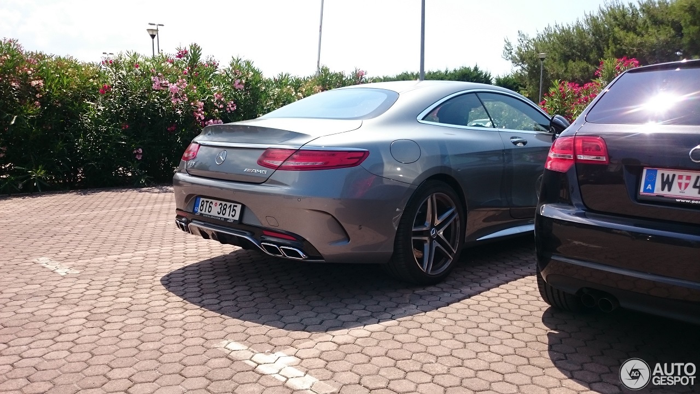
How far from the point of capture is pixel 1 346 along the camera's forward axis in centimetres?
347

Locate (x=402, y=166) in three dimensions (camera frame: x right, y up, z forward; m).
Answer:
(0.36, 0.21, 4.20)

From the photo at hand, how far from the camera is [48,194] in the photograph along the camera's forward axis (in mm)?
10477

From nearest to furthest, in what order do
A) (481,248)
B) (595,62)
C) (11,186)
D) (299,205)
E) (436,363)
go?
1. (436,363)
2. (299,205)
3. (481,248)
4. (11,186)
5. (595,62)

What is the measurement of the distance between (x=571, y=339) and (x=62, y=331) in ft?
9.90

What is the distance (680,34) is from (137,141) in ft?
135

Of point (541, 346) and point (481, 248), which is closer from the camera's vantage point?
point (541, 346)

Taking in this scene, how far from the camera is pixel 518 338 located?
11.9 feet

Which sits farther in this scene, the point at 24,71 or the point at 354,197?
the point at 24,71

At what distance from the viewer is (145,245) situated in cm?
625

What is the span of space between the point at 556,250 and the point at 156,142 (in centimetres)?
970

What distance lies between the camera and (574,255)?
3.30m

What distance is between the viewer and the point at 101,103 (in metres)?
11.3

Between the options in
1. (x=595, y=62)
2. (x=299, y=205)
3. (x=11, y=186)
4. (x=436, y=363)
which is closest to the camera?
(x=436, y=363)

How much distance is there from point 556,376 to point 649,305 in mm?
575

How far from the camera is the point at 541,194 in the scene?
3.58 metres

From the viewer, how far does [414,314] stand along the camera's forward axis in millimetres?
3996

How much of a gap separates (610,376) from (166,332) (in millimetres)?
2464

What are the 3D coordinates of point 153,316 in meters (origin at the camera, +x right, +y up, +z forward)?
(-1.26, -0.76, 3.99)

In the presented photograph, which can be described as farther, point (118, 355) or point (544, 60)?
point (544, 60)

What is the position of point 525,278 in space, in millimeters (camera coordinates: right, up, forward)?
(1380, -644, 4883)

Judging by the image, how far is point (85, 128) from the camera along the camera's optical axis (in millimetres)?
11023

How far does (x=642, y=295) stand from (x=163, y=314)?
283cm
